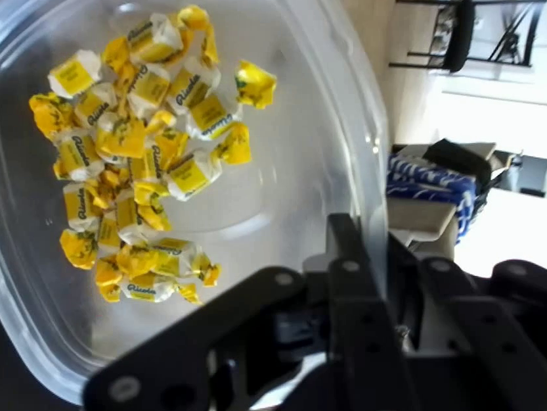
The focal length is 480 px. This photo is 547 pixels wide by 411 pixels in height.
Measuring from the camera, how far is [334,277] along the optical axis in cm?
12.4

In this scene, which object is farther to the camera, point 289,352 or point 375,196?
point 375,196

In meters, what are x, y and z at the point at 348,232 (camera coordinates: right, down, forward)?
(0.024, 0.009, 0.153)

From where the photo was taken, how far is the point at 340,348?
9.1 cm

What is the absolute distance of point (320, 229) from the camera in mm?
217

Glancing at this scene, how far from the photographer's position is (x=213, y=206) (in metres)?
0.23

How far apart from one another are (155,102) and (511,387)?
165 millimetres

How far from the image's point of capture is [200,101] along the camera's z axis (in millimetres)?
204

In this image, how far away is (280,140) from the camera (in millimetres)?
218

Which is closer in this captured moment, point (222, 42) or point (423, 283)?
point (423, 283)

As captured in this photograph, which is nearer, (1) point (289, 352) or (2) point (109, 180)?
(1) point (289, 352)

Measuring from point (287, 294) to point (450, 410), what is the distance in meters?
0.04

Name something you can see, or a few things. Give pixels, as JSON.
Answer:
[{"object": "clear container", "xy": [281, 185]}]

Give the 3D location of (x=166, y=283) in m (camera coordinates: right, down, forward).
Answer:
(-0.050, 0.036, 0.225)

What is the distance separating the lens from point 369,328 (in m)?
0.10

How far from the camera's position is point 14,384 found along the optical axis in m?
0.37

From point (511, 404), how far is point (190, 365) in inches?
2.18

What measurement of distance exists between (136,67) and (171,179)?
0.05 m
